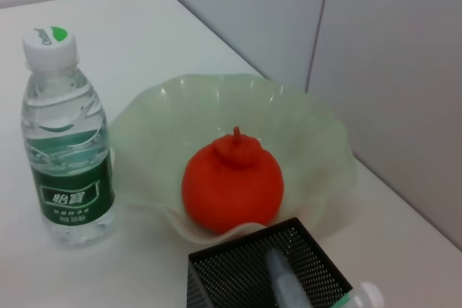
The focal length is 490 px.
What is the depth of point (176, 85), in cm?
50.6
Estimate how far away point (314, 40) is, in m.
0.52
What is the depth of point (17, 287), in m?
0.38
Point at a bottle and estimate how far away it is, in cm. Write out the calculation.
Pixel: (66, 147)
Edge pixels: (24, 142), (108, 130)
Size in pixels = √((108 - 24)² + (142 - 130)²) = 85 px
Physical size ≈ 5.8 cm
Depth = focal length × physical size / size in pixels = 490 × 5.8 / 85 = 33.4 cm
